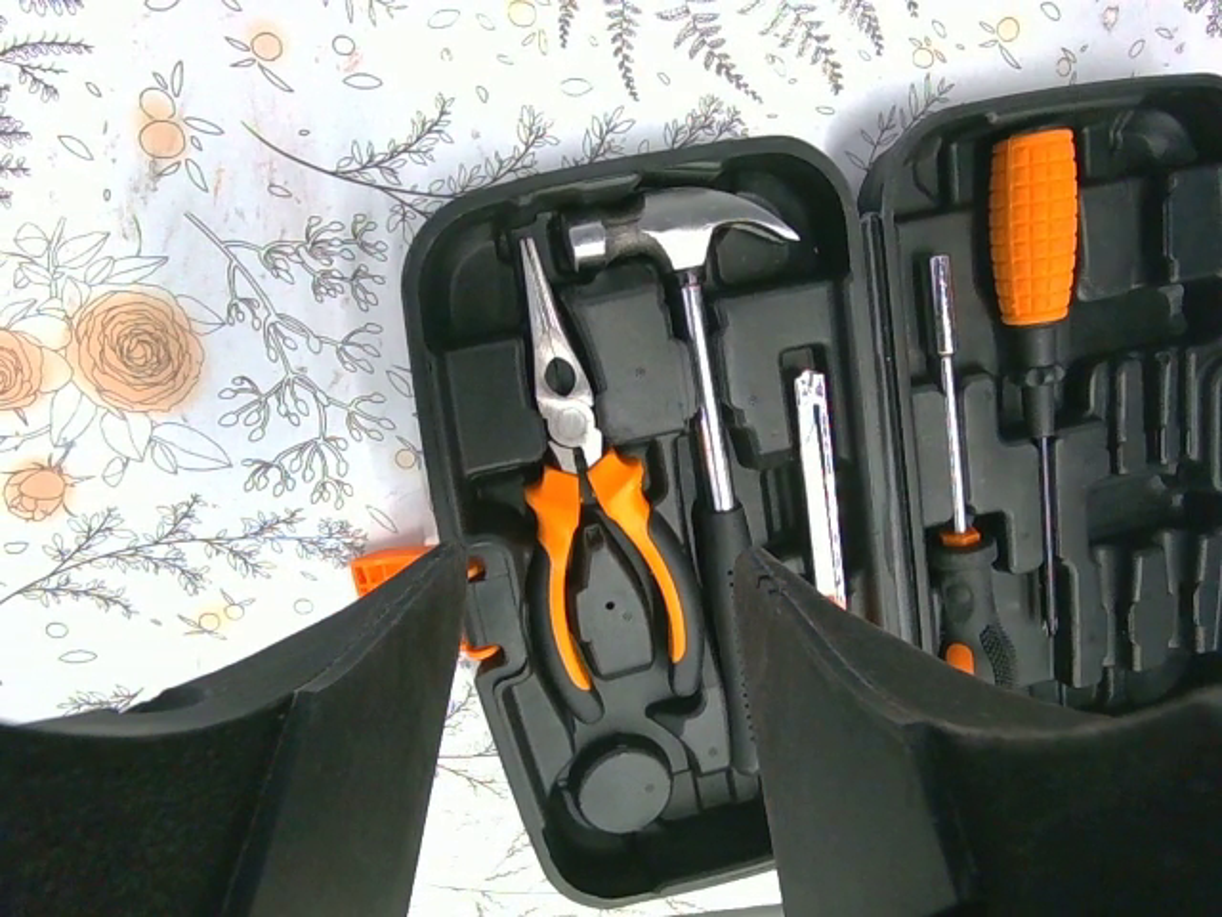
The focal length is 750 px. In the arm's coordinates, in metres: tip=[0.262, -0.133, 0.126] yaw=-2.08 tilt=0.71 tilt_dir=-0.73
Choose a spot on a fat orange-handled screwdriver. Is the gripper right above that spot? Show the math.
Fat orange-handled screwdriver: at (1033, 182)
Going straight down, the gripper lands at: (550, 473)
Error right in the picture ≈ 0.158 m
Error up in the picture ≈ 0.094 m
Picture right, in the arm's axes = (cos(yaw), sin(yaw)) = (cos(-2.08), sin(-2.08)) = (-0.487, -0.873)
Picture up, in the arm's axes = (-sin(yaw), cos(yaw)) = (0.873, -0.487)
Move = error right × picture right + error up × picture up = 0.158 × (-0.487, -0.873) + 0.094 × (0.873, -0.487) = (0.005, -0.184) m
Goal = tip + move = (0.262, -0.133) + (0.005, -0.184) = (0.267, -0.317) m
Length of the move = √(0.005² + (-0.184)²) = 0.184 m
Lined up (within 0.02 m)? 0.184 ≥ 0.02, so no
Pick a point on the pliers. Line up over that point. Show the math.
Pliers: at (613, 476)
Going straight down, the gripper lands at: (550, 473)
Error right in the picture ≈ 0.020 m
Error up in the picture ≈ -0.001 m
Picture right, in the arm's axes = (cos(yaw), sin(yaw)) = (cos(-2.08), sin(-2.08)) = (-0.487, -0.873)
Picture up, in the arm's axes = (-sin(yaw), cos(yaw)) = (0.873, -0.487)
Move = error right × picture right + error up × picture up = 0.020 × (-0.487, -0.873) + (-0.001) × (0.873, -0.487) = (-0.011, -0.017) m
Goal = tip + move = (0.262, -0.133) + (-0.011, -0.017) = (0.251, -0.150) m
Length of the move = √((-0.011)² + (-0.017)²) = 0.02025 m
Lined up before moving (within 0.02 m)? 0.02025 ≥ 0.02, so no
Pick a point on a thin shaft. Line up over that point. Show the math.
Thin shaft: at (715, 453)
Going straight down, the gripper lands at: (550, 473)
Error right in the picture ≈ 0.055 m
Error up in the picture ≈ 0.004 m
Picture right, in the arm's axes = (cos(yaw), sin(yaw)) = (cos(-2.08), sin(-2.08)) = (-0.487, -0.873)
Picture up, in the arm's axes = (-sin(yaw), cos(yaw)) = (0.873, -0.487)
Move = error right × picture right + error up × picture up = 0.055 × (-0.487, -0.873) + 0.004 × (0.873, -0.487) = (-0.023, -0.050) m
Goal = tip + move = (0.262, -0.133) + (-0.023, -0.050) = (0.239, -0.183) m
Length of the move = √((-0.023)² + (-0.050)²) = 0.055 m
Lined up before moving (within 0.02 m)? 0.055 ≥ 0.02, so no
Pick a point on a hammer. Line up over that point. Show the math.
Hammer: at (673, 224)
Going straight down, the gripper lands at: (550, 473)
Error right in the picture ≈ 0.038 m
Error up in the picture ≈ 0.077 m
Picture right, in the arm's axes = (cos(yaw), sin(yaw)) = (cos(-2.08), sin(-2.08)) = (-0.487, -0.873)
Picture up, in the arm's axes = (-sin(yaw), cos(yaw)) = (0.873, -0.487)
Move = error right × picture right + error up × picture up = 0.038 × (-0.487, -0.873) + 0.077 × (0.873, -0.487) = (0.049, -0.071) m
Goal = tip + move = (0.262, -0.133) + (0.049, -0.071) = (0.311, -0.204) m
Length of the move = √(0.049² + (-0.071)²) = 0.086 m
Lined up before moving (within 0.02 m)? 0.086 ≥ 0.02, so no
